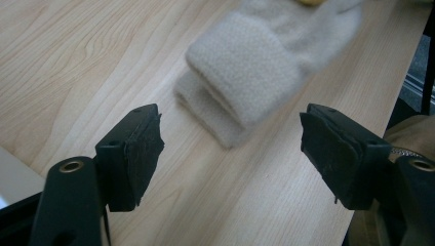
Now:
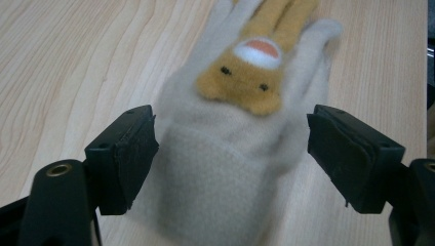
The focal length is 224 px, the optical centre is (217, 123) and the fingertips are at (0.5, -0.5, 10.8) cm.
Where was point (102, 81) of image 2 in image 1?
[173, 25]
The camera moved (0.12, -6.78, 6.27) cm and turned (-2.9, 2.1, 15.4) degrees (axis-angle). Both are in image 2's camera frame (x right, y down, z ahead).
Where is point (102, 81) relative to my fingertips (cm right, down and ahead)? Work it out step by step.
Match in image 1: (173, 25)
Lens distortion: small
Corrected for the turn = (173, 25) rotated by (2.9, -2.1, -15.4) degrees = (137, 27)
Parallax in y = 27 - 81 = -54 px
Pixels from centre = 27 - 123 = -96 px
Depth = (focal length · move down - pixels from centre · move ahead) / parallax = (224 · (-6.78) - (-96) · 6.27) / (-54) = (-1518.72 - (-601.92)) / (-54) = -916.8 / (-54) = 17.0 cm
Right of the camera ≈ -8.9 cm
Down from the camera ≈ -3.2 cm
Offset = (right, down, depth) - fingertips = (-8.9, -3.2, 17.0) - (0.5, -0.5, 10.8) = (-9.4, -2.7, 6.2) cm
If I closed now, would that point be between the fingertips? no
